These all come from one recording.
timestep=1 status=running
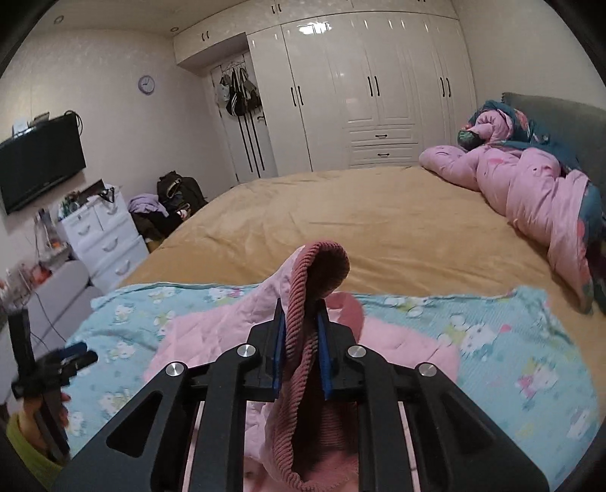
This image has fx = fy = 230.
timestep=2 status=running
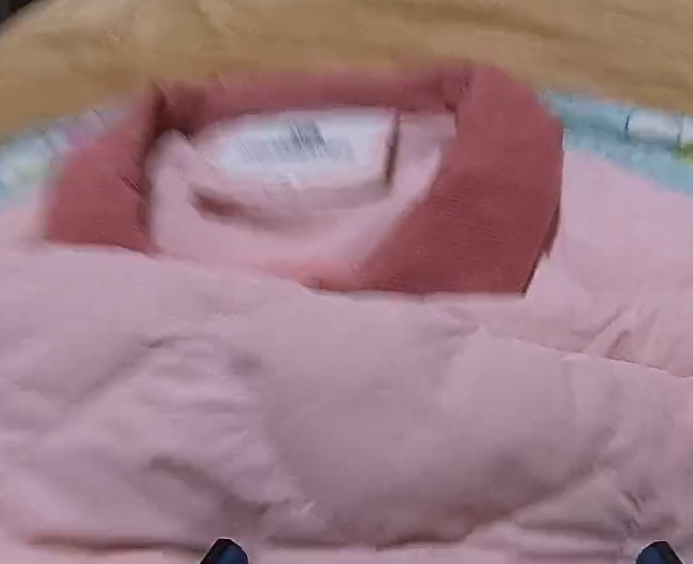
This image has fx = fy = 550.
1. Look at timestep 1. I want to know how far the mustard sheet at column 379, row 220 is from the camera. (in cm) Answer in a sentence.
The z-distance from the camera to the mustard sheet at column 379, row 220 is 80.8 cm.
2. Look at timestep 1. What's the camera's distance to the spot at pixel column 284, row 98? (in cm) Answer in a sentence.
The z-distance from the camera to the spot at pixel column 284, row 98 is 209.8 cm.
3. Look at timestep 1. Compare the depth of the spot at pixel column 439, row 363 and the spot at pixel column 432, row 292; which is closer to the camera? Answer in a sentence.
In the comparison between the spot at pixel column 439, row 363 and the spot at pixel column 432, row 292, the closer to the camera is the spot at pixel column 439, row 363.
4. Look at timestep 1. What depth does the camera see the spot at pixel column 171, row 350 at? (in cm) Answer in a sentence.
The z-distance from the camera to the spot at pixel column 171, row 350 is 38.5 cm.
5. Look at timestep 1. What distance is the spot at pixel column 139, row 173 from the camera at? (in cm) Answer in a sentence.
The camera sees the spot at pixel column 139, row 173 at a depth of 178.6 cm.
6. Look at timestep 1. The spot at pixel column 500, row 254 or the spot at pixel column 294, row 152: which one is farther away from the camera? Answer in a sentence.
Between the spot at pixel column 294, row 152 and the spot at pixel column 500, row 254, the one that lies farther from the camera is the spot at pixel column 294, row 152.
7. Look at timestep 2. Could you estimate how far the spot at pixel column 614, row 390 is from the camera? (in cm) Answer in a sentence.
The photo places the spot at pixel column 614, row 390 at a depth of 9.9 cm.
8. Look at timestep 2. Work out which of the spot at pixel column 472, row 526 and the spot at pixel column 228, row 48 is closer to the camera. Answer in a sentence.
Comparing how far the spot at pixel column 472, row 526 and the spot at pixel column 228, row 48 are from the camera, the nearer is the spot at pixel column 472, row 526.
